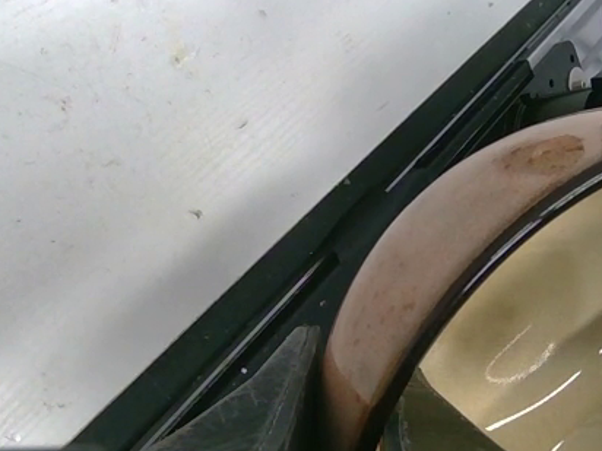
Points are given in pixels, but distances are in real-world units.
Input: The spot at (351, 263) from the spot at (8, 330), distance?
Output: About 0.178 metres.
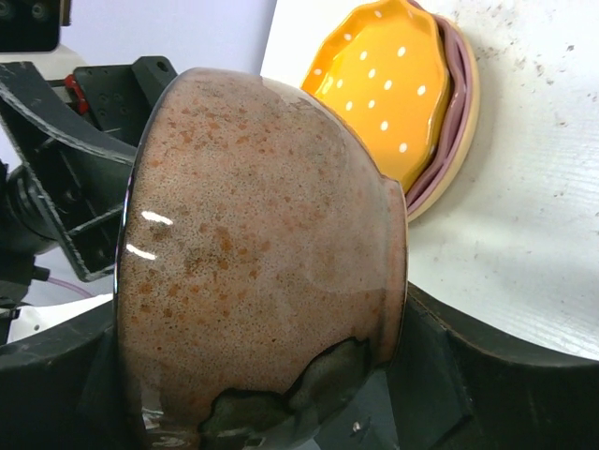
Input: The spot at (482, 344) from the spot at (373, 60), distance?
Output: About 0.324 metres.
